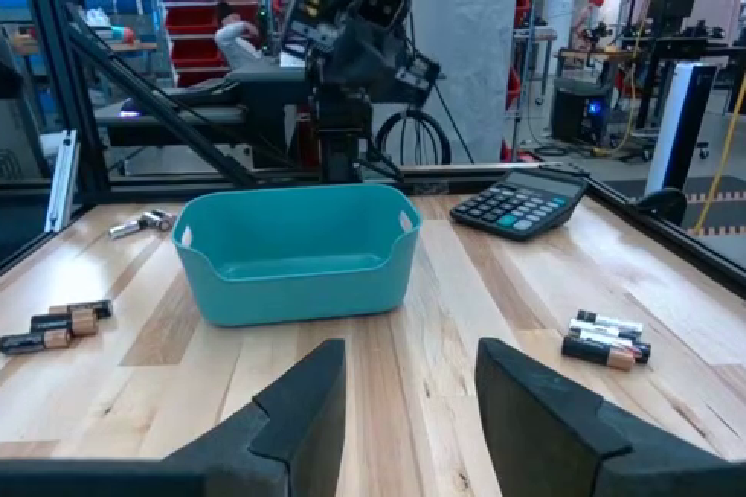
**For the next grasp on the dark copper-ended battery at pixel 22,343, shift left or shift right?**
Left.

**how far away is the dark copper-ended battery at pixel 22,343 from the camera in this shot**
~385 mm.

